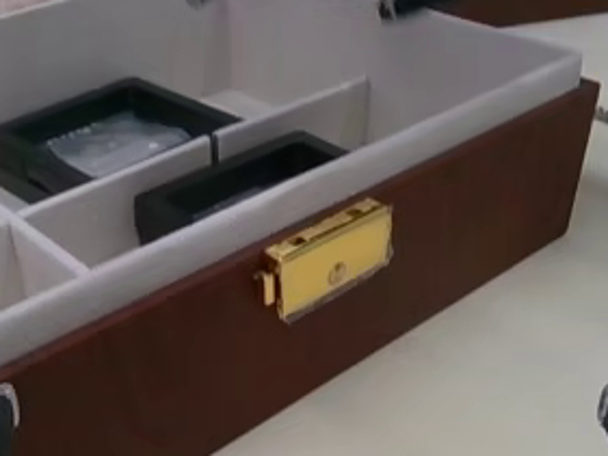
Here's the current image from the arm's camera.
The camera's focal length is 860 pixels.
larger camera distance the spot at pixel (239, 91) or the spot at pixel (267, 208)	spot at pixel (239, 91)
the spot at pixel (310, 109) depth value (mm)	305
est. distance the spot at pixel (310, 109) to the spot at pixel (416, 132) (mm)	94
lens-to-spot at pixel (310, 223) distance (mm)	193
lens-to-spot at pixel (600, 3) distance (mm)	466
